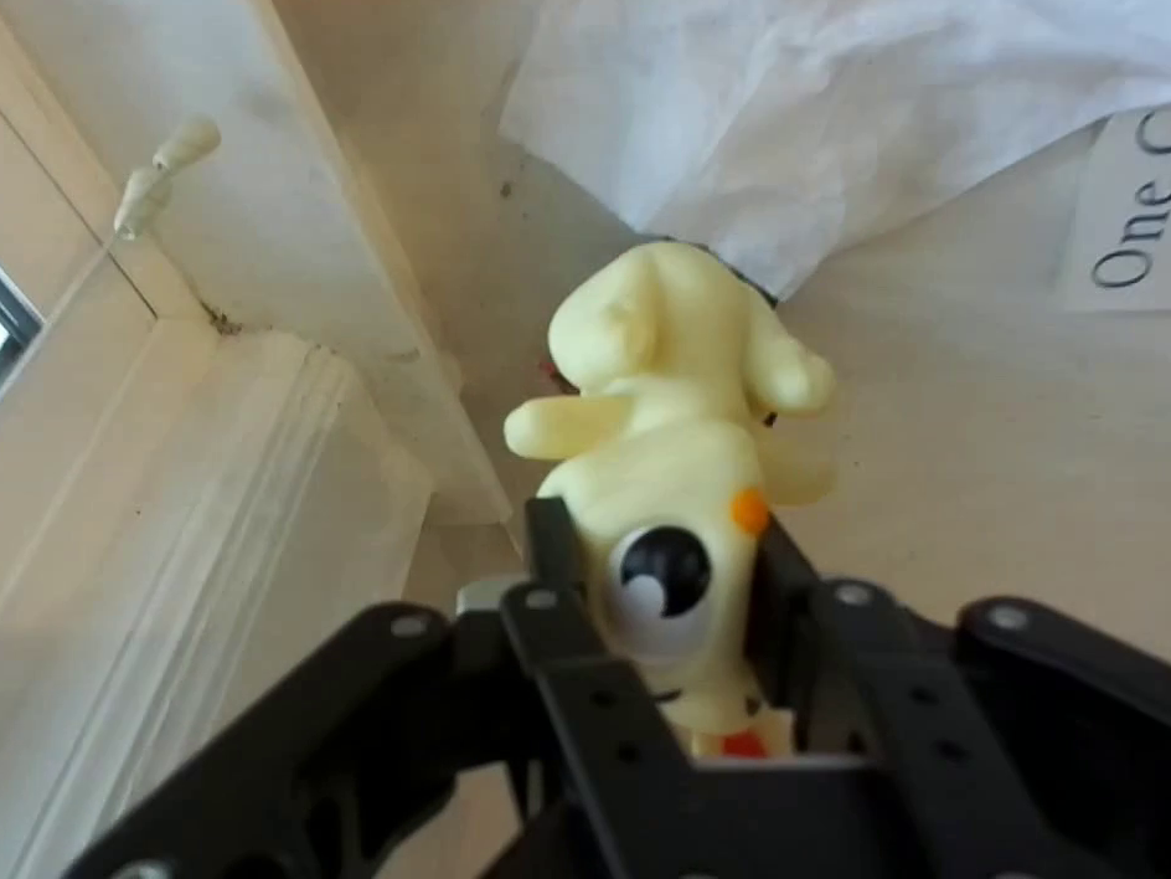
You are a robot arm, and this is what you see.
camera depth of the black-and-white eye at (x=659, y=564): 14.5 centimeters
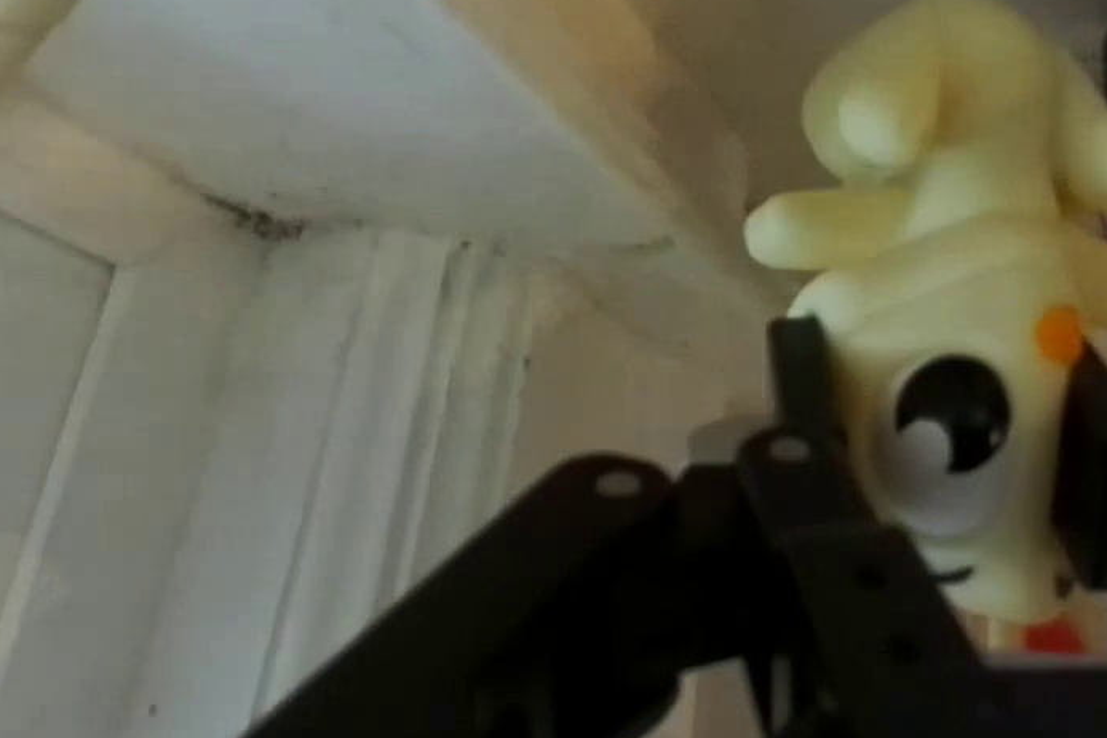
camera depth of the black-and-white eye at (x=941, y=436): 14.5 centimeters
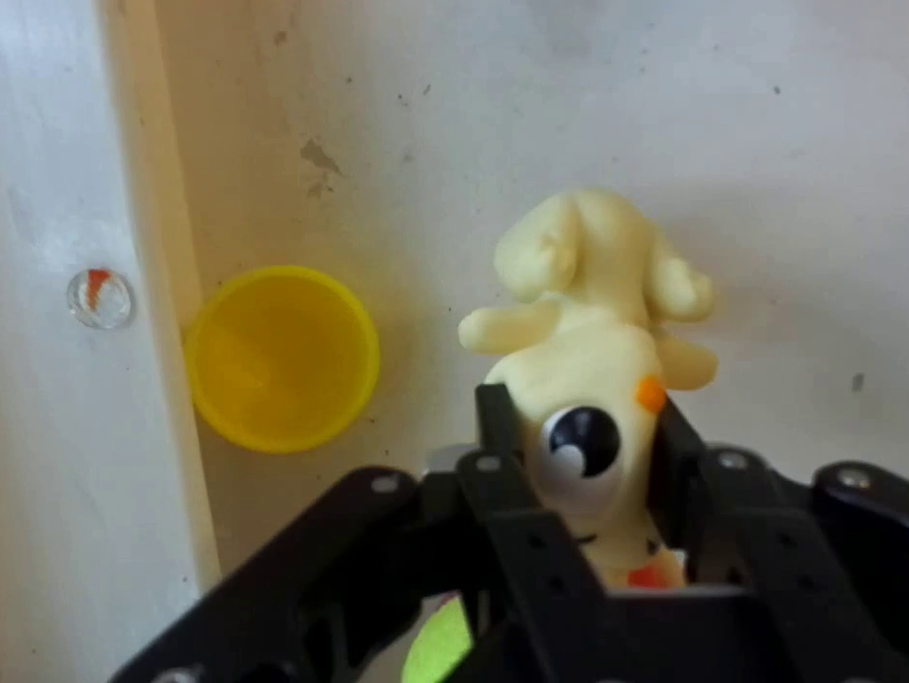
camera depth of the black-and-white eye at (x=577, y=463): 14.5 centimeters
